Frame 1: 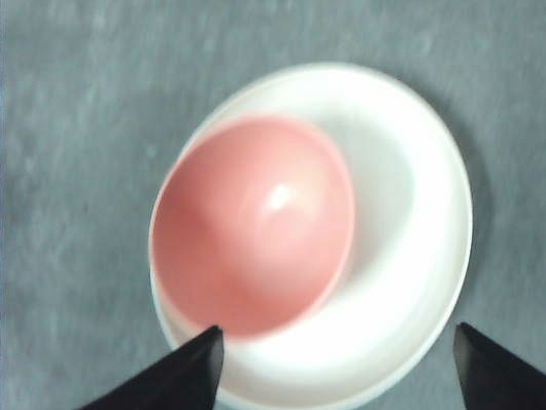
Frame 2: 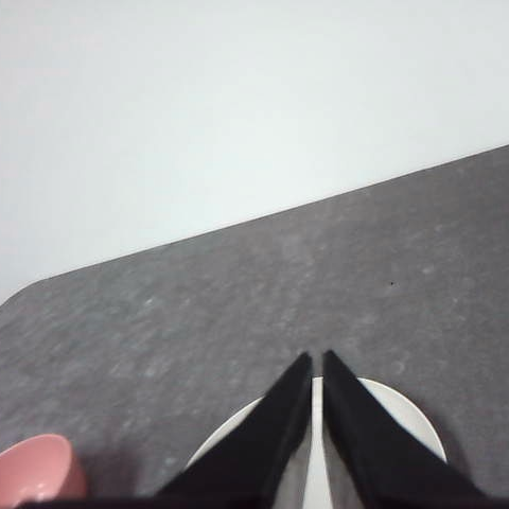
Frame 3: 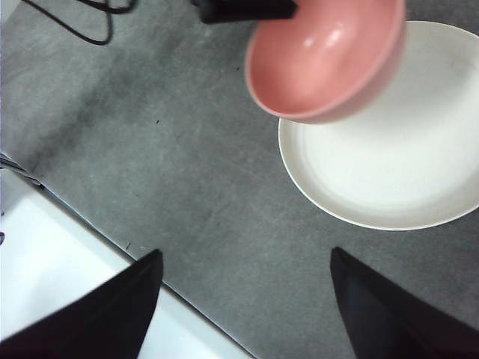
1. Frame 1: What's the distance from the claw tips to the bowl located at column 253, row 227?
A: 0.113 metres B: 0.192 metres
B: 0.192 metres
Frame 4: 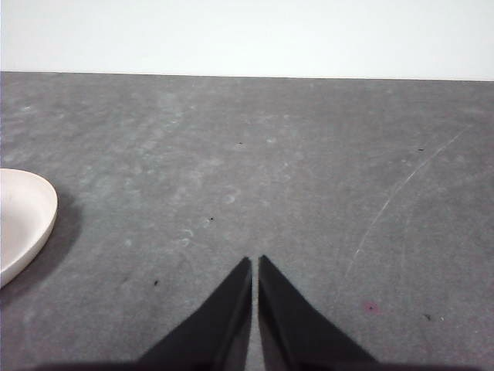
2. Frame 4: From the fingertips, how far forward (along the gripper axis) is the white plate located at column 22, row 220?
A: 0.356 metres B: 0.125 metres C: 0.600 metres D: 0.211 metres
D: 0.211 metres
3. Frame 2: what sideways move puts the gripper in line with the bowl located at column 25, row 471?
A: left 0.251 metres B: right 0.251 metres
A: left 0.251 metres
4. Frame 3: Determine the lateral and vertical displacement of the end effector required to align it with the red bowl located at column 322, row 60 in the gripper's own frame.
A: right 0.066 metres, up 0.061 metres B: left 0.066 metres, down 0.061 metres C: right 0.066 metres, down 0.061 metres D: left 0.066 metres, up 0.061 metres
A: right 0.066 metres, up 0.061 metres
